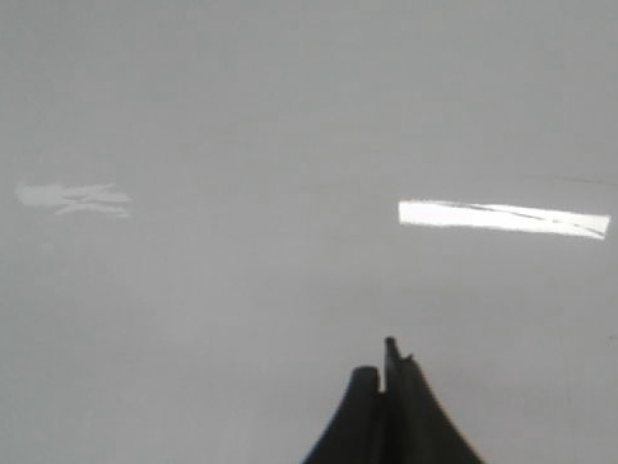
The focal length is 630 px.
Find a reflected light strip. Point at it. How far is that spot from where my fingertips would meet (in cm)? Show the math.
Where the fingertips would meet: pixel (393, 412), depth: about 11.7 cm
Reflected light strip: pixel (433, 213), depth: about 40.8 cm
Ahead = object depth - fingertip depth = 40.8 - 11.7 = 29.1 cm
Right of the fingertips: about 3.4 cm
Down from the fingertips: about -4.9 cm
Straight-line distance = sqrt(ahead^2 + right^2 + down^2) = sqrt(29.1^2 + 3.4^2 + (-4.9)^2) = 29.7 cm
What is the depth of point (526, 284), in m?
0.399
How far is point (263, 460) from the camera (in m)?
0.419
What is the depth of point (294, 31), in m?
0.421
